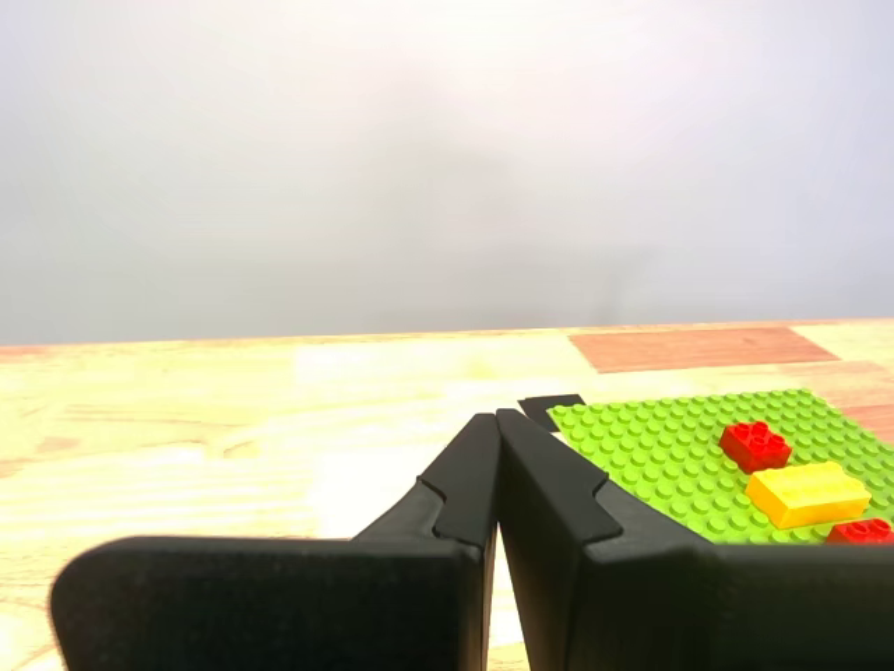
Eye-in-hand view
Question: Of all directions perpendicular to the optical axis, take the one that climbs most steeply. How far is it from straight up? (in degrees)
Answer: 27

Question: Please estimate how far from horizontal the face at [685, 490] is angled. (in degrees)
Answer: 0

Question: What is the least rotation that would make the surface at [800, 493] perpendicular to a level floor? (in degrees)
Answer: 87

